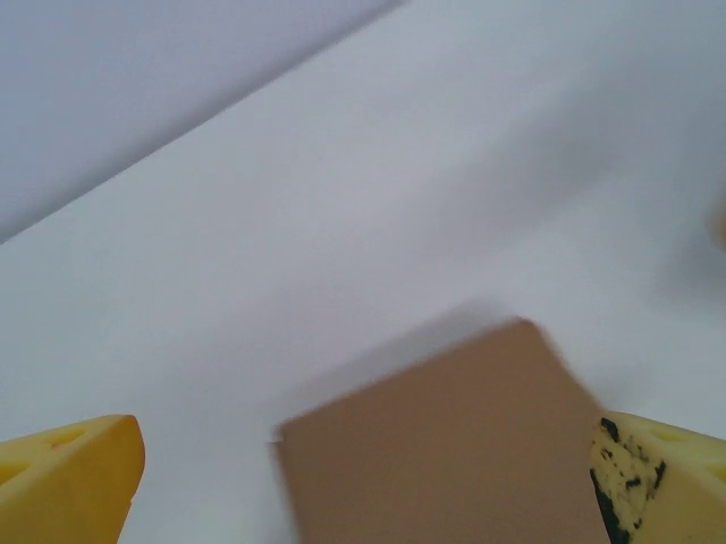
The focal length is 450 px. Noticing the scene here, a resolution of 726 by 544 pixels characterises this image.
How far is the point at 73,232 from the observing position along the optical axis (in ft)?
1.200

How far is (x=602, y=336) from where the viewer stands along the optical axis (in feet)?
0.887

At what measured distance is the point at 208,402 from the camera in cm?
28.4

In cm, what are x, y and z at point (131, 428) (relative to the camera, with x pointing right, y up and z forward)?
(-4.6, -3.2, 8.9)

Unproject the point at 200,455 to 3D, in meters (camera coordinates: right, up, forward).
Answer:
(-0.097, -0.111, 0.269)

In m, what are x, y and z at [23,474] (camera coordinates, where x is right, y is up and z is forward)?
(-0.050, -0.030, 0.066)

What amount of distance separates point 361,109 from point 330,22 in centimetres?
9.8

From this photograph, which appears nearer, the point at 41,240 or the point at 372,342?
the point at 372,342

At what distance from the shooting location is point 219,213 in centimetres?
35.5

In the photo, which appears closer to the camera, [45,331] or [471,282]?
[471,282]

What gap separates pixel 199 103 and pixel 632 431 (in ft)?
1.321

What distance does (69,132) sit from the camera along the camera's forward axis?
0.335 metres

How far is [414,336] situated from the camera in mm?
286

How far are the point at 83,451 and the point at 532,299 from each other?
26.5 centimetres

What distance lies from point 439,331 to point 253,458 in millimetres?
138

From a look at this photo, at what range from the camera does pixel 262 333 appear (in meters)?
0.301

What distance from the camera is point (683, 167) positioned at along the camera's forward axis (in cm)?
31.8

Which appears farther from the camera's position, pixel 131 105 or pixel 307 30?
pixel 307 30

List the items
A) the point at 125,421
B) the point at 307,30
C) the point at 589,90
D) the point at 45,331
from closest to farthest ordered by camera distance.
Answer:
the point at 125,421 < the point at 45,331 < the point at 589,90 < the point at 307,30

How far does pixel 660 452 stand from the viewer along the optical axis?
0.071 metres

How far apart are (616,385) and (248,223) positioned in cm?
27.3

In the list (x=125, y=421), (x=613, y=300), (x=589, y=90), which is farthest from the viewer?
(x=589, y=90)

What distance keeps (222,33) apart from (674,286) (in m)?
0.378
